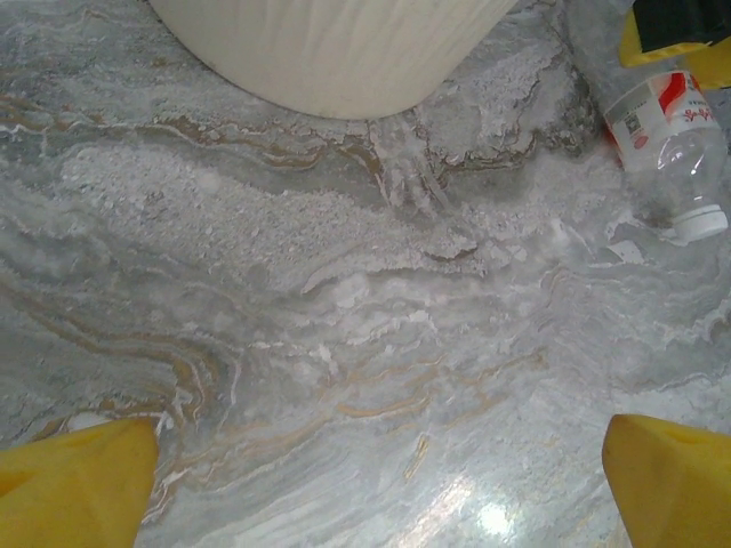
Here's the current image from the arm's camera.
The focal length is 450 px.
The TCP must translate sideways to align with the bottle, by 8.4 inches to the right.
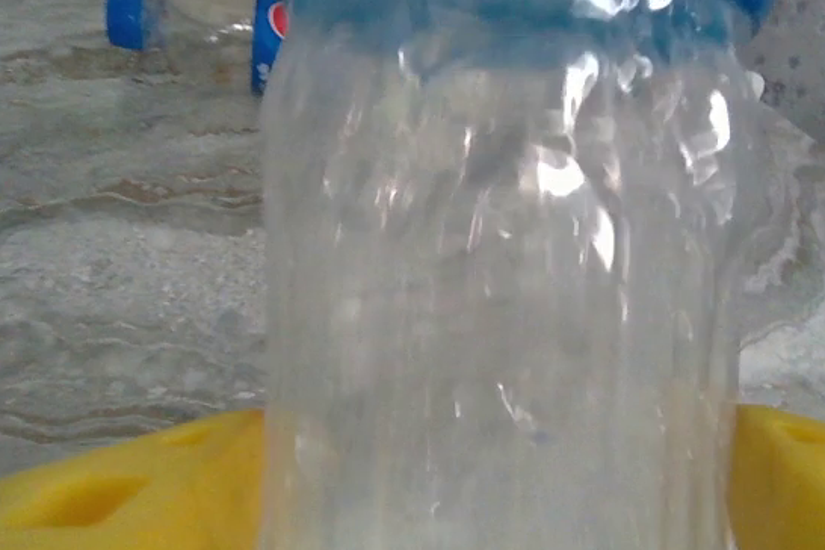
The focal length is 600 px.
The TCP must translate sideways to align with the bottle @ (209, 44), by 6.5 inches to the left.
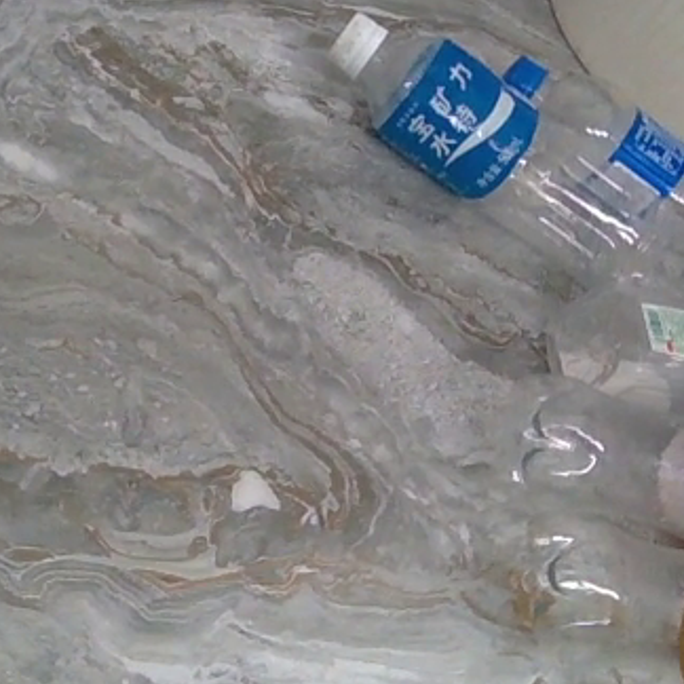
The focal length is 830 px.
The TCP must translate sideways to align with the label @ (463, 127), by 4.1 inches to the right.
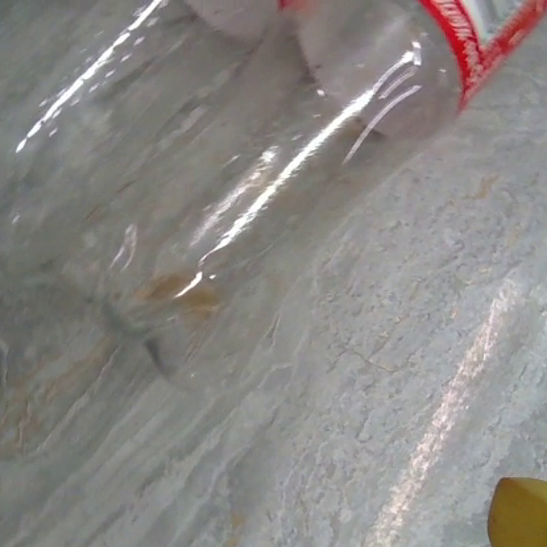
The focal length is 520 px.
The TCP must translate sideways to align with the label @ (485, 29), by 2.8 inches to the right.
